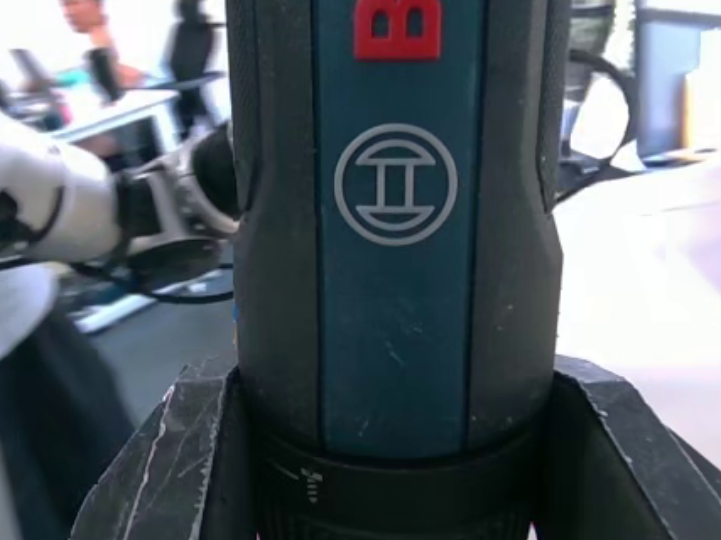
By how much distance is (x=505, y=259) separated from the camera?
0.225ft

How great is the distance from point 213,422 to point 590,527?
0.136ft

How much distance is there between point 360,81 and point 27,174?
1.048ft

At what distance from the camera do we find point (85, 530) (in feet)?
0.193

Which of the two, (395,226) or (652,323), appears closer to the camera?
(395,226)

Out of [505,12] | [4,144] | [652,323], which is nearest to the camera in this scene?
[505,12]

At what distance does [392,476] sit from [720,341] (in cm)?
45.8

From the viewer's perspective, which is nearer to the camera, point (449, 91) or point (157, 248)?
point (449, 91)

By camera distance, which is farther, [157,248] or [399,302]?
[157,248]

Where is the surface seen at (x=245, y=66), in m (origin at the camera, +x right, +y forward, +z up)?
(-0.012, 0.067, 0.020)

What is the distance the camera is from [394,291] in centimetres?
6.8

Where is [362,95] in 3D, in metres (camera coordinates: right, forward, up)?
(0.000, 0.064, 0.017)

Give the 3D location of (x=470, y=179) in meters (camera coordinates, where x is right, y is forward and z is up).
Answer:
(0.011, 0.066, 0.009)

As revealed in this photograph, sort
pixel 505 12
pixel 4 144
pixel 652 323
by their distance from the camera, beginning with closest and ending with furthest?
pixel 505 12 < pixel 4 144 < pixel 652 323

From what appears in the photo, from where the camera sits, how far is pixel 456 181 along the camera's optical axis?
0.216ft

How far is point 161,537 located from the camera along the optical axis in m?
0.058

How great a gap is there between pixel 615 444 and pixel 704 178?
73.1 cm

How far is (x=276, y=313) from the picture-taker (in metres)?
0.071

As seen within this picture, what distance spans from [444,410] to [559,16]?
0.042 m

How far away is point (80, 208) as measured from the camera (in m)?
0.364

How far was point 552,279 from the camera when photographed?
0.073 metres

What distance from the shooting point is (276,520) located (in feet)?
0.265

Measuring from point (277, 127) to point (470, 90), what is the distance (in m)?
0.019
